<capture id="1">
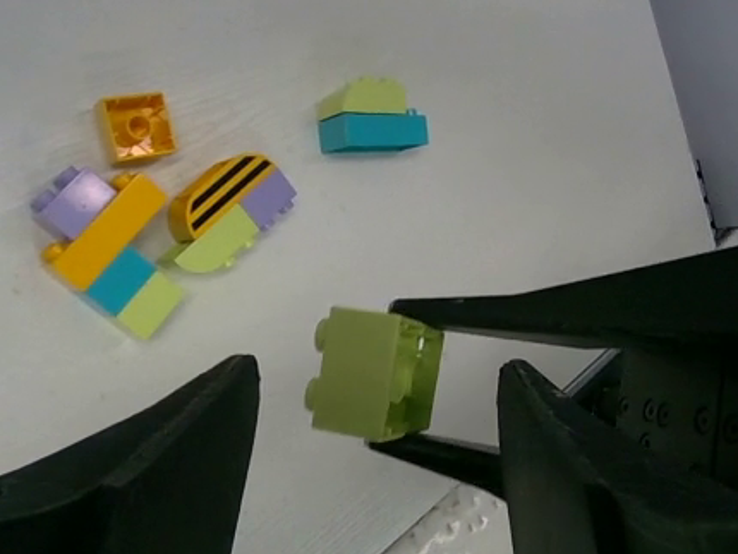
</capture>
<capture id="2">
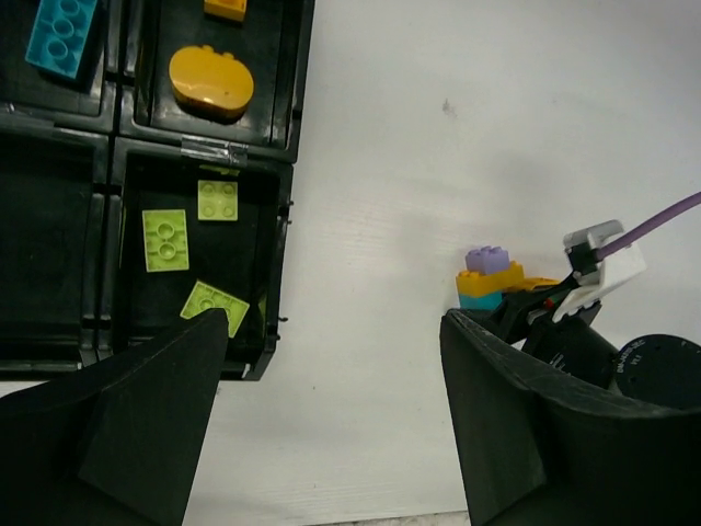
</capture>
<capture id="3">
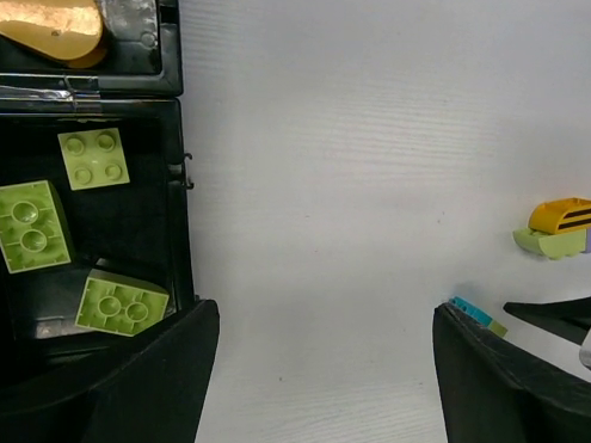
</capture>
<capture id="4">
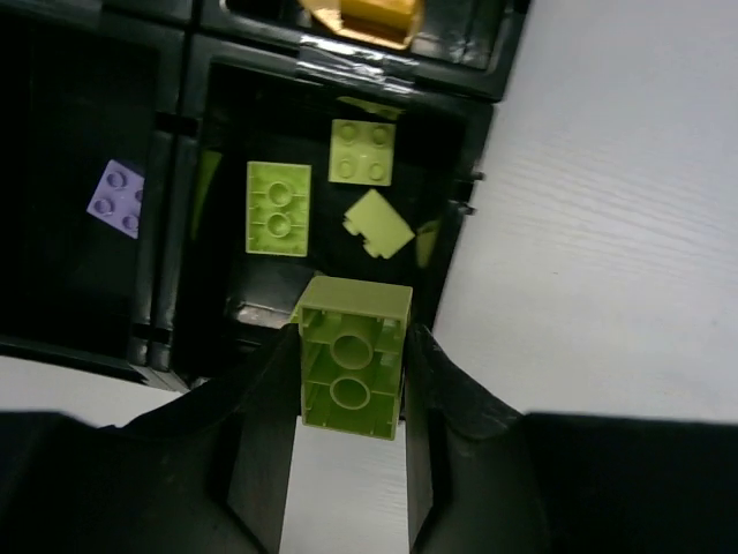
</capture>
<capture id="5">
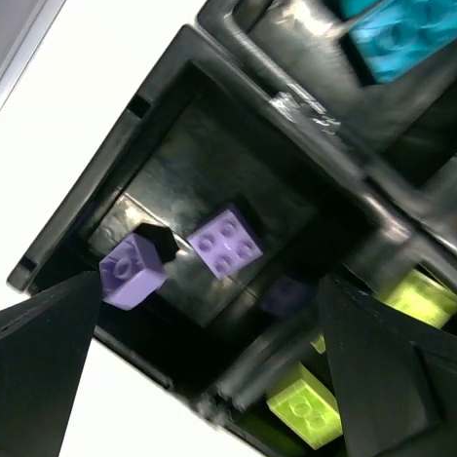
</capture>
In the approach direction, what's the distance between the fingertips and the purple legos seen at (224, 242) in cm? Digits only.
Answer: 5.5
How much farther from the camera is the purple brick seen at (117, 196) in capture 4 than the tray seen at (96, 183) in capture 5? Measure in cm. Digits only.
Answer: 7.4
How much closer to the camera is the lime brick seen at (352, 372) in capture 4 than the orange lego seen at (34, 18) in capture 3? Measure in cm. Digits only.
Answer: 8.7
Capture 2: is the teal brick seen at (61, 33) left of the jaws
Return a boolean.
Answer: true
